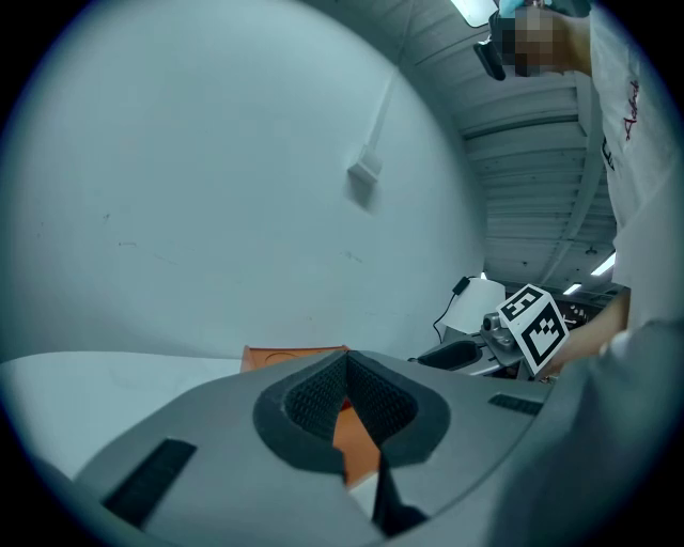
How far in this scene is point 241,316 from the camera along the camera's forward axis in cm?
30.1

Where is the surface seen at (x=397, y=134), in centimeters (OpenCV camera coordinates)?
(21.7, -55.7, 51.7)

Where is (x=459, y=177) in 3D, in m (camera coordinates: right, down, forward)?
(0.859, -0.699, 0.948)

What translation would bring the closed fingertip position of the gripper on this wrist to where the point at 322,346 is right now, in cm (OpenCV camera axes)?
(-6.6, 15.6, 31.2)

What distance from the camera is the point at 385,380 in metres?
0.07

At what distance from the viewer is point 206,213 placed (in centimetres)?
24.5

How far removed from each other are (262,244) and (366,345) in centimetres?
45.2

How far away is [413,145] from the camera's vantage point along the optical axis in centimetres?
58.5

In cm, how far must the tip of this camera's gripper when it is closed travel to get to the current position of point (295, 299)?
28.7

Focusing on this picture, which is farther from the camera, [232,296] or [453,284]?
[453,284]

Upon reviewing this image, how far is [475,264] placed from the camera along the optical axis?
132.4 cm

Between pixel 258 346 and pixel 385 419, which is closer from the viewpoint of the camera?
pixel 385 419

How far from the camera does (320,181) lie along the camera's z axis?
0.37 meters

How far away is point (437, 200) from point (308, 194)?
0.71 metres

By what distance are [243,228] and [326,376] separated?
0.32m

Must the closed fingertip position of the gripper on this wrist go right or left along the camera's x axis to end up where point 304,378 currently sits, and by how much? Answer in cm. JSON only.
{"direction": "left", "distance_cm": 2.6}

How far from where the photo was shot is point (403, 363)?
79 millimetres

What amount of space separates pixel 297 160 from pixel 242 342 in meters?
0.43

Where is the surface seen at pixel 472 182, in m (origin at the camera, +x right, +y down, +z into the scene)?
(1.263, -0.875, 1.202)

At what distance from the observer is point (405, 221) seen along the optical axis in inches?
22.92

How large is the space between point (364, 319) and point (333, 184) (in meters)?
0.41

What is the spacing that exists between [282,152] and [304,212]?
152 mm

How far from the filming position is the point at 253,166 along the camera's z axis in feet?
0.92

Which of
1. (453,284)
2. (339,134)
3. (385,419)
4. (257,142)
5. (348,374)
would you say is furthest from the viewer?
(453,284)

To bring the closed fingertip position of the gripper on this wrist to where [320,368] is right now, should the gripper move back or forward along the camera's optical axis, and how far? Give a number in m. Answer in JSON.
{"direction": "back", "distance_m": 0.033}

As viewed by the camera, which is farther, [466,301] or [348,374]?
[466,301]

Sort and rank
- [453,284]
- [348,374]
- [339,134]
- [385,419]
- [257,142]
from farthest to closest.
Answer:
[453,284] > [339,134] > [257,142] > [348,374] > [385,419]
